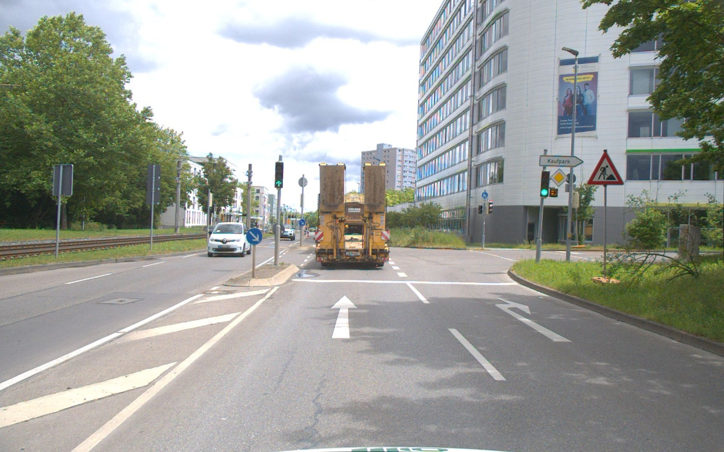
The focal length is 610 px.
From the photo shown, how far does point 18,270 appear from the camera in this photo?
17195mm

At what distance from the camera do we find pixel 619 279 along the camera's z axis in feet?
43.7

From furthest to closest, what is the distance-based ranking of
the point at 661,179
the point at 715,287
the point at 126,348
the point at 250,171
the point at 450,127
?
1. the point at 450,127
2. the point at 250,171
3. the point at 661,179
4. the point at 715,287
5. the point at 126,348

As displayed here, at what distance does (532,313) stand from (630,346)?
9.61 feet

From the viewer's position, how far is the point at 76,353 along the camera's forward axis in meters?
7.09

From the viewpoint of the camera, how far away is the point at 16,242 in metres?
34.4

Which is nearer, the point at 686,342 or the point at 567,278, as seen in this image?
the point at 686,342

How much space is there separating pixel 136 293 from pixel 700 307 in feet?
36.0

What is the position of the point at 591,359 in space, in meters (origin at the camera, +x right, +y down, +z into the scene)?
(2.65, 1.54, 7.19)

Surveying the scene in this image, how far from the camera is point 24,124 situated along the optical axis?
47823mm

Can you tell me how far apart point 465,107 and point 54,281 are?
194 feet

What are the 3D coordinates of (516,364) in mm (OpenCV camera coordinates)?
(1673, 1531, 6882)

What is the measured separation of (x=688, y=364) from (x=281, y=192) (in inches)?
588

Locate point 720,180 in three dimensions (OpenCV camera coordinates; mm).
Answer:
(26833, -3066, 46368)

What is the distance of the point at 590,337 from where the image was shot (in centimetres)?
867

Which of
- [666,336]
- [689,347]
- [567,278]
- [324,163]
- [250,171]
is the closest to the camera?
[689,347]

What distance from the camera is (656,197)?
1898 inches

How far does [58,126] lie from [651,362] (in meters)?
50.3

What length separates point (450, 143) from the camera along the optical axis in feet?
252

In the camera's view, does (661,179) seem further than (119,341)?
Yes

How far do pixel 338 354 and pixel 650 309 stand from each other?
5.79m

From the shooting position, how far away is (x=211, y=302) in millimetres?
11842
